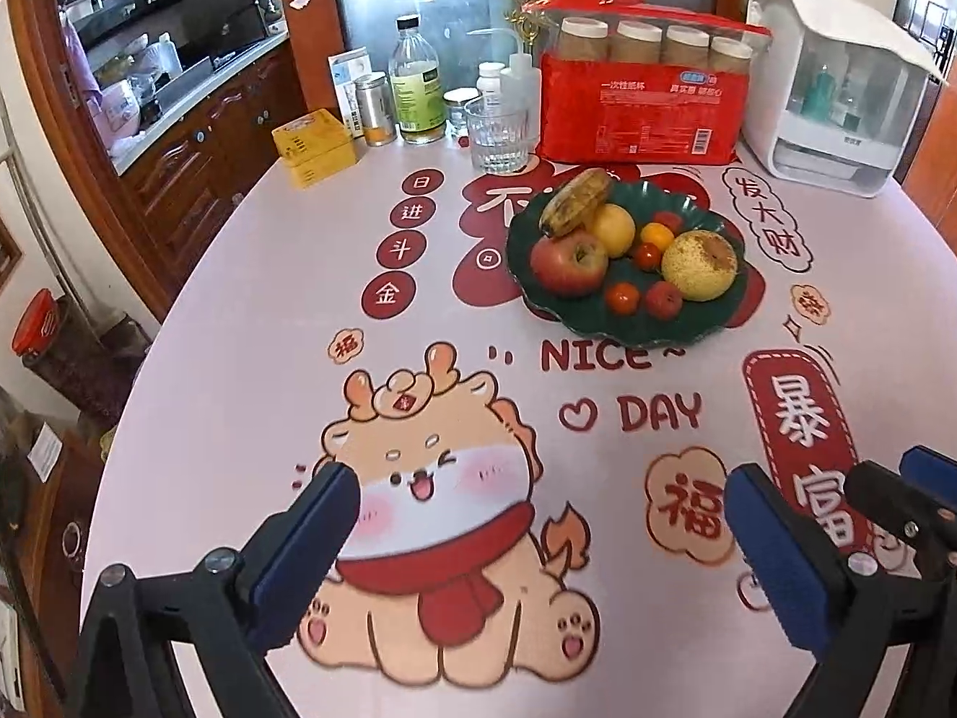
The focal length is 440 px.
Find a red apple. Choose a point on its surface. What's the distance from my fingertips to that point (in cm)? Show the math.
Where the fingertips would meet: pixel (535, 458), depth ≈ 13.1 cm
Red apple: pixel (569, 262), depth ≈ 36.4 cm
Ahead = object depth − fingertip depth = 36.4 − 13.1 = 23.3 cm
Right of the fingertips ≈ 2.7 cm
Down from the fingertips ≈ -10.2 cm
Distance = √(ahead² + right² + down²) = √(23.3² + 2.7² + (-10.2)²) = 25.6 cm
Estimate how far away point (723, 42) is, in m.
0.44
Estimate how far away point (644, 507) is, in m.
0.29
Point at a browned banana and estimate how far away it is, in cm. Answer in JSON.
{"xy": [576, 200], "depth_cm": 35.2}
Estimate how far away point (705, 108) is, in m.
0.49
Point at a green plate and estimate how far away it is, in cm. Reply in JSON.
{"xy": [612, 327], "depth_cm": 37.7}
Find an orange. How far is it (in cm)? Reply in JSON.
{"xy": [612, 229], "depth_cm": 40.3}
